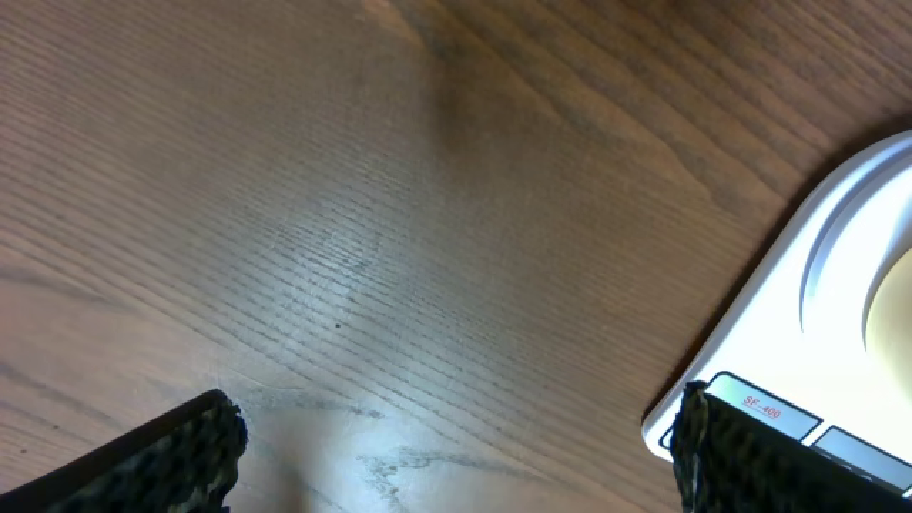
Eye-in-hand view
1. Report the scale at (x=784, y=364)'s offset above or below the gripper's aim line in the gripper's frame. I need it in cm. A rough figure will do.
Shift 8 cm down.
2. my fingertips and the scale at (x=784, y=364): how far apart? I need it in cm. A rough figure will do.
Distance is 21 cm.
